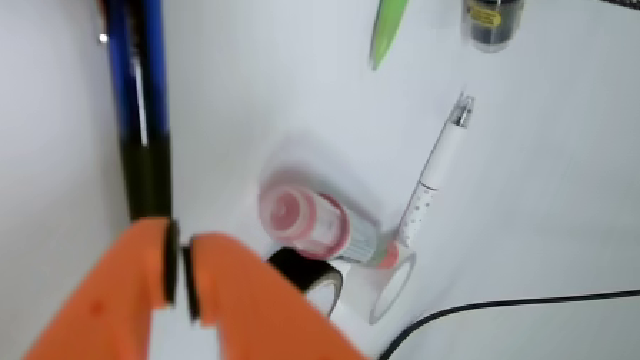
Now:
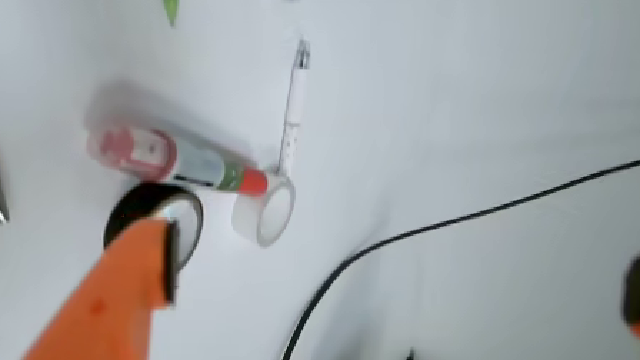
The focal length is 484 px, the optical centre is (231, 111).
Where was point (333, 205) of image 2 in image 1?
[421, 268]
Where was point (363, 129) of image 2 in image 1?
[469, 190]
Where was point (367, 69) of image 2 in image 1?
[496, 127]
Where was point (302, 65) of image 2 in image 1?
[459, 122]
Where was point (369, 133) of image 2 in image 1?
[472, 194]
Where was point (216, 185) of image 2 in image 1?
[363, 262]
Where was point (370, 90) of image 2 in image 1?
[489, 150]
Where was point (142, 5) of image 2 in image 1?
[352, 41]
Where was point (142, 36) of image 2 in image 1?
[339, 79]
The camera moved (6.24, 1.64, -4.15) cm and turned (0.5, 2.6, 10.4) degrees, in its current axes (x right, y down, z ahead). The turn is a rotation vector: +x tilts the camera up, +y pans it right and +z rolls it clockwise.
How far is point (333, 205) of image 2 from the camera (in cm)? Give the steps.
Same point in image 1: (421, 268)
Lens distortion: small
Corrected for the turn = (421, 268) rotated by (-0.5, -2.6, -10.4) degrees = (422, 235)
Disparity in x = 422 - 333 = 89 px
Pixels from centre = 422 - 231 = 191 px
Depth = (focal length * move right - pixels from centre * move ahead) / disparity = (484 * 6.24 - 191 * (-4.15)) / 89 = (3020.16 - (-792.65)) / 89 = 3812.81 / 89 = 42.8 cm
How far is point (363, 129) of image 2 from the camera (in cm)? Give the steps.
Same point in image 1: (469, 190)
Lens distortion: small
Corrected for the turn = (469, 190) rotated by (-0.5, -2.6, -10.4) degrees = (453, 151)
Disparity in x = 453 - 363 = 90 px
Pixels from centre = 453 - 231 = 222 px
Depth = (focal length * move right - pixels from centre * move ahead) / disparity = (484 * 6.24 - 222 * (-4.15)) / 90 = (3020.16 - (-921.3)) / 90 = 3941.46 / 90 = 43.8 cm
